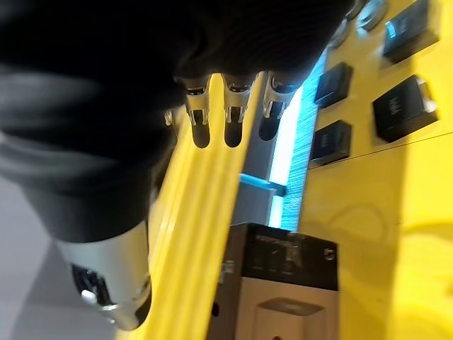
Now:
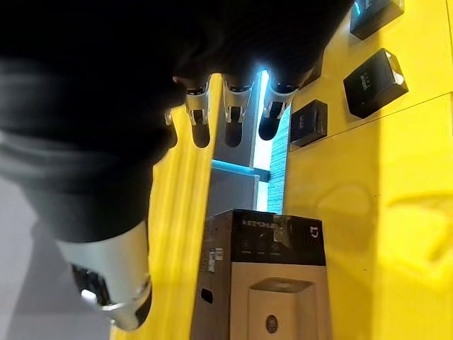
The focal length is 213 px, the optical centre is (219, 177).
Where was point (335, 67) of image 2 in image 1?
[363, 88]
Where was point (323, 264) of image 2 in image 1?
[336, 289]
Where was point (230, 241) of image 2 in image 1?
[242, 255]
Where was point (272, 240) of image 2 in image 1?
[285, 258]
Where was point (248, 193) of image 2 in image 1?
[262, 206]
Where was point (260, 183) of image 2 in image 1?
[275, 198]
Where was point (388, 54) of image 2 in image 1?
[420, 81]
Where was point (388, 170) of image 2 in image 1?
[412, 199]
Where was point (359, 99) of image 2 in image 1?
[386, 123]
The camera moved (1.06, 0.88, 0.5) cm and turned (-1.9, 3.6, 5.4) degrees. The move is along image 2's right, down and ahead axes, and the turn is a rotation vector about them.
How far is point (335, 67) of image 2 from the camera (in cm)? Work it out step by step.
Match in image 1: (363, 88)
Lens distortion: small
Corrected for the turn = (363, 88) rotated by (1.9, -3.6, -5.4) degrees = (337, 71)
Shift in y = 71 - 67 = 4 px, too small to triangulate
Estimated depth ~ 61.0 cm
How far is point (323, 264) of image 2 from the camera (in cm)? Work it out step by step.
Match in image 1: (336, 289)
Lens distortion: small
Corrected for the turn = (336, 289) rotated by (1.9, -3.6, -5.4) degrees = (327, 266)
Shift in x = 327 - 323 = 4 px, too small to triangulate
Estimated depth ~ 51.7 cm
